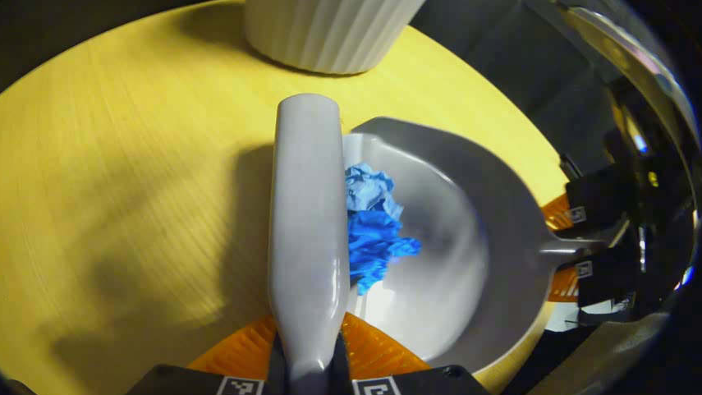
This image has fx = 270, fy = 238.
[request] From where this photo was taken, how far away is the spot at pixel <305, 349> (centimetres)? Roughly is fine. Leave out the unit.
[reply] 9
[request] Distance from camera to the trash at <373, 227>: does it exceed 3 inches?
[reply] yep
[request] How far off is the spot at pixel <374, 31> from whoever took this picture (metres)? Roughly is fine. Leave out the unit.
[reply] 0.20
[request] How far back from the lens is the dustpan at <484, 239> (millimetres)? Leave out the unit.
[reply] 210
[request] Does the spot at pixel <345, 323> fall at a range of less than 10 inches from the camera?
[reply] yep
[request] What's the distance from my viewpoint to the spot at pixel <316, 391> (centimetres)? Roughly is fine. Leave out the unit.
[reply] 8
